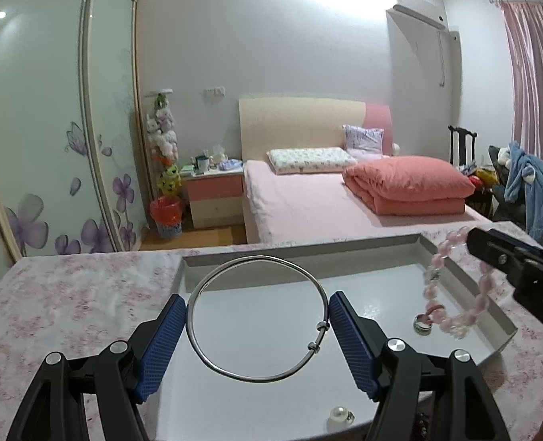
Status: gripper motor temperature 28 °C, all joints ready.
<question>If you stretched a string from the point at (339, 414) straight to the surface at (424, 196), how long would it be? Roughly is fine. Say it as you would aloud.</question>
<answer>one hundred twenty-five centimetres</answer>
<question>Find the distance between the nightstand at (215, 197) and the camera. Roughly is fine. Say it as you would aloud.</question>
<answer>one hundred ninety-three centimetres</answer>
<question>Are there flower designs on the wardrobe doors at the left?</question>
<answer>Yes, purple flowers</answer>
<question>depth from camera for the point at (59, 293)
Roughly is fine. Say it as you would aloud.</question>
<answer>twenty-four centimetres</answer>
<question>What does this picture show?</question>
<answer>A white tray with a few small items sits on a patterned surface in front of black gripper parts and a thin metal ring, with a pink bed, a nightstand and a wardrobe in the bedroom behind.</answer>
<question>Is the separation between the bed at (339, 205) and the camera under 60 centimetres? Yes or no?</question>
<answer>no</answer>
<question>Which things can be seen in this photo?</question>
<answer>Bed, pillows, nightstand, wardrobe, white tray, metal ring, black gripper parts</answer>
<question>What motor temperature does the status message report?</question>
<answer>28 °C</answer>
